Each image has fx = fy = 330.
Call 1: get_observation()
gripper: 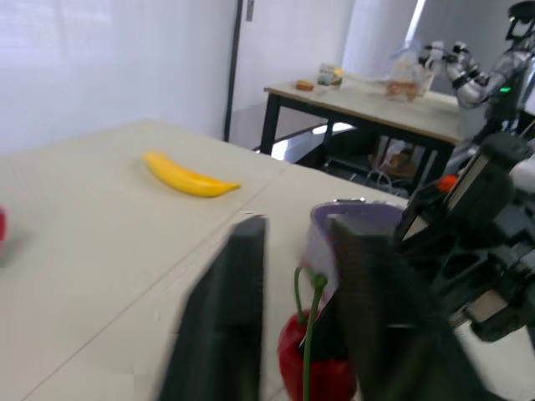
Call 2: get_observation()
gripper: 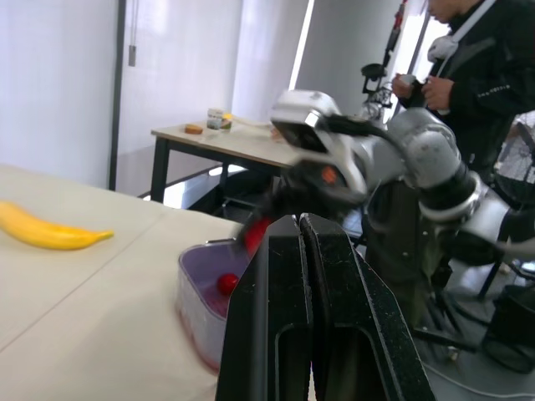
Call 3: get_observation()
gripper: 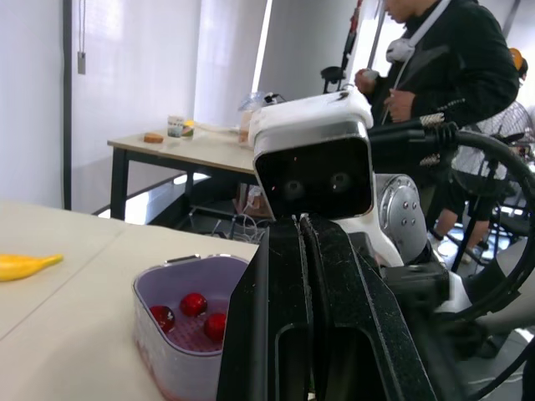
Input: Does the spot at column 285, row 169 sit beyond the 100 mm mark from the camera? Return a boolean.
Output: True
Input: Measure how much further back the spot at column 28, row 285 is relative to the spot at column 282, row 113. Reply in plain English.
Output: Roughly 293 mm farther from the camera.
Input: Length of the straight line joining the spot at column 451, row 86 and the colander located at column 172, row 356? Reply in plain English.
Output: About 993 mm, straight-line.
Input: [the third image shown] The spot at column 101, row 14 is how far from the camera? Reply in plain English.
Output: The depth is 1171 mm.
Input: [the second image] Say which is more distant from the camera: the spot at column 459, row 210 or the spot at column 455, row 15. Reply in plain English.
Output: Probably the spot at column 455, row 15.
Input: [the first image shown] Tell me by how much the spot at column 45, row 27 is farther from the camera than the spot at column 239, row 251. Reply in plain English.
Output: About 577 mm.
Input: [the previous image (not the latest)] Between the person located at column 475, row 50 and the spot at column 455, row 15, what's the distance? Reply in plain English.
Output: Straight line: 130 mm.
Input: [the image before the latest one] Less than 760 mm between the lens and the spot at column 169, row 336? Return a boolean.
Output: True
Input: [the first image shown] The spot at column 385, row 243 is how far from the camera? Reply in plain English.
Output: 76 mm from the camera.
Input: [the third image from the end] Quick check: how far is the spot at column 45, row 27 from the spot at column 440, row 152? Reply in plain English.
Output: Somewhere around 1150 mm.
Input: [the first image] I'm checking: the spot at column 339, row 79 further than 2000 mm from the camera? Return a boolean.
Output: False
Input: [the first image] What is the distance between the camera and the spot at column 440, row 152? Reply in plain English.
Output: About 1113 mm from the camera.
